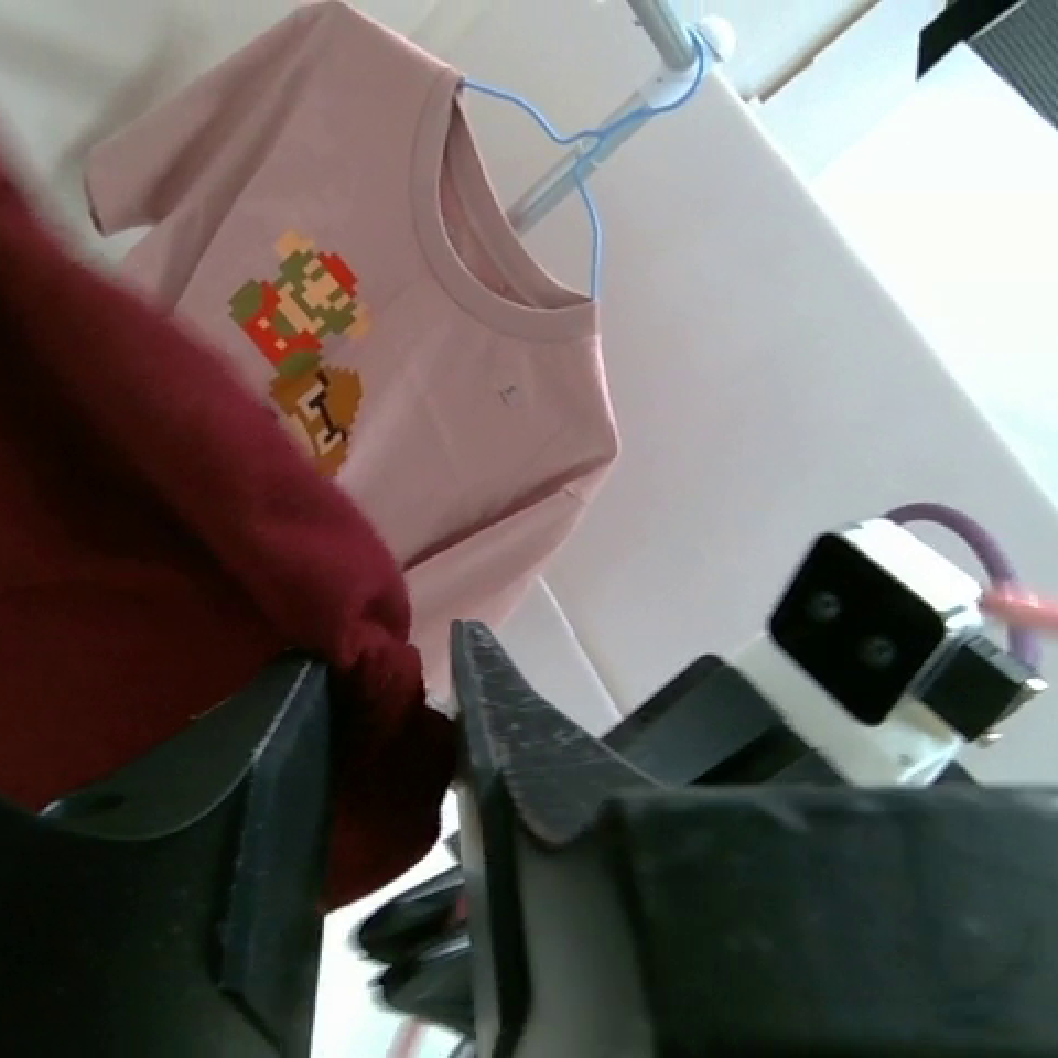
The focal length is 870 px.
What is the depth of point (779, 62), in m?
1.303
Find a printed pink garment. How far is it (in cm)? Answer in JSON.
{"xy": [336, 241], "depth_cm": 64.2}
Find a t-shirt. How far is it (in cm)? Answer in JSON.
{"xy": [20, 534], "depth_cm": 15.3}
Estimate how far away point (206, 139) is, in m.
0.663
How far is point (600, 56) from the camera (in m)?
0.746
